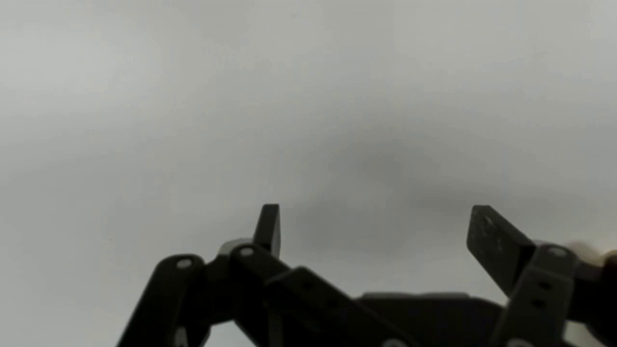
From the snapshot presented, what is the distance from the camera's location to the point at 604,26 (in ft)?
0.769

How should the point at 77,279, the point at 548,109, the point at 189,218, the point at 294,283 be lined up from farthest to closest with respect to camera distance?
the point at 77,279, the point at 189,218, the point at 548,109, the point at 294,283

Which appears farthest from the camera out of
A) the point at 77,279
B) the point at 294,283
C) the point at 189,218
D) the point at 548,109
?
the point at 77,279

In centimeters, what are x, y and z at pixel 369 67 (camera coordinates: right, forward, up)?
(4.2, 25.5, 7.8)

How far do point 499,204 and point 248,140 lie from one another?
0.649 feet

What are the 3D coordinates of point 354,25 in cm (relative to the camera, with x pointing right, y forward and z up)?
(3.1, 24.9, 10.5)

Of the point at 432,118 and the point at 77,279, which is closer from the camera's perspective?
the point at 432,118

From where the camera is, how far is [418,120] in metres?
0.260

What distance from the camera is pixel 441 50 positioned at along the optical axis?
0.812 ft

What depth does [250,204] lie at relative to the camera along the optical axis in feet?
0.939

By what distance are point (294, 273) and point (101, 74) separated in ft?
0.846

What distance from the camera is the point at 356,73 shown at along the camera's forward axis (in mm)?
257

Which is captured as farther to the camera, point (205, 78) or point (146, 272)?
point (146, 272)

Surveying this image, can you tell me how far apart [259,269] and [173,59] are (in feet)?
0.708

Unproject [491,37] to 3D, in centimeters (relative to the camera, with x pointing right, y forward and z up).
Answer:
(12.4, 24.3, 9.4)

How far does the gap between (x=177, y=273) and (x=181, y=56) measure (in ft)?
0.685

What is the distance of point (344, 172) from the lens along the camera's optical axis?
0.273m

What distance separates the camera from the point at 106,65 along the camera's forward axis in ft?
0.890

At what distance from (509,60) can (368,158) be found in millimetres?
117

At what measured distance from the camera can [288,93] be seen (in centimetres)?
26.4

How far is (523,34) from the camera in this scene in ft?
0.789

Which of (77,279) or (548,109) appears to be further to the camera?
(77,279)

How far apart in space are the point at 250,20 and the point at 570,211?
0.274m
